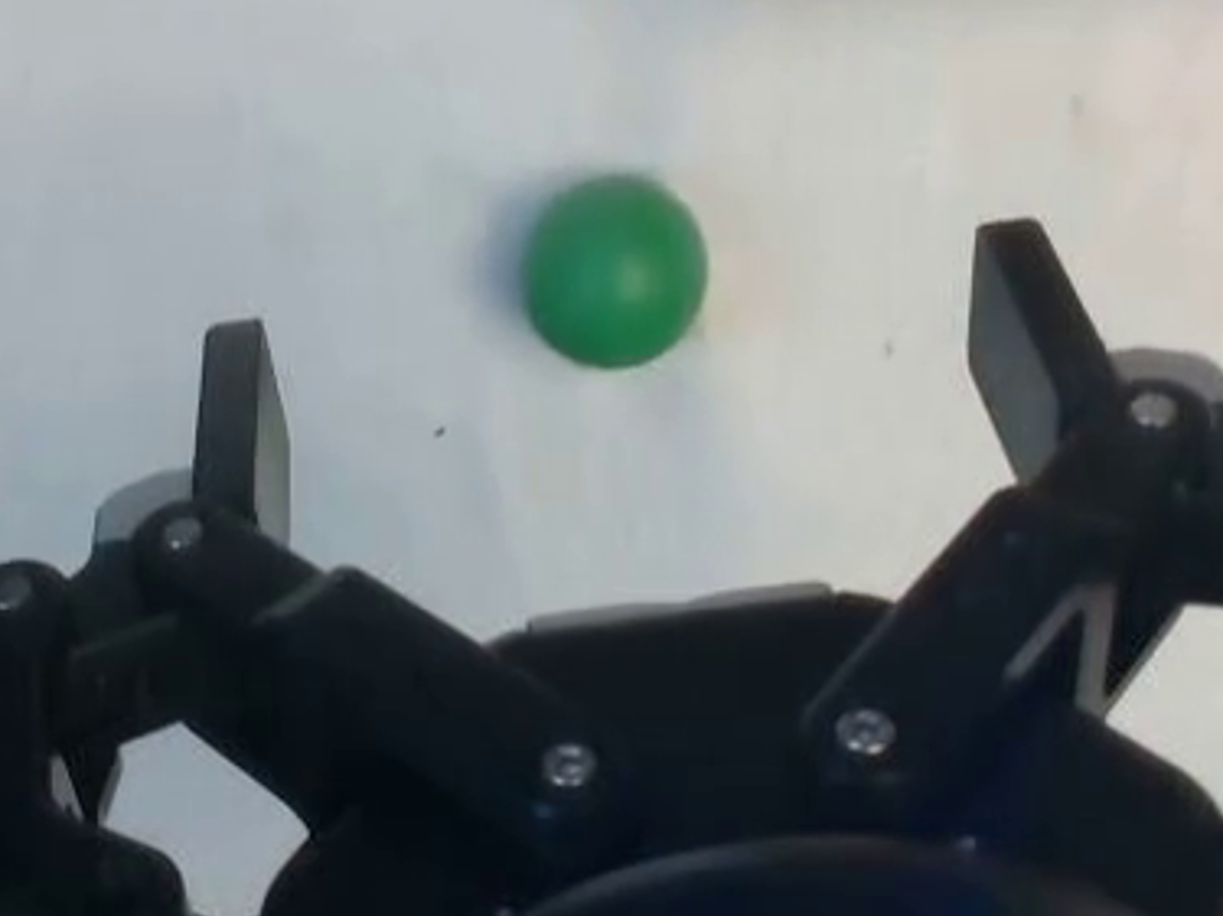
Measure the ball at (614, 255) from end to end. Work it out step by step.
Real size ≈ 4.3 cm
Edges: (614, 174), (614, 369)
Size in the image = 369 − 174 = 195 px
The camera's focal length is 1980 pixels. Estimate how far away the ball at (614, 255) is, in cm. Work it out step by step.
Distance = focal length × real size / size in the image = 1980 × 4.3 / 195 = 43.7 cm
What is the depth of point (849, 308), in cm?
47.3
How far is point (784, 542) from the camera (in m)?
0.511
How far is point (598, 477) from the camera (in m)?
0.507
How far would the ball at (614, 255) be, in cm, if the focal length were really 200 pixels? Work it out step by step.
Distance = focal length × real size / size in the image = 200 × 4.3 / 195 = 4.4 cm
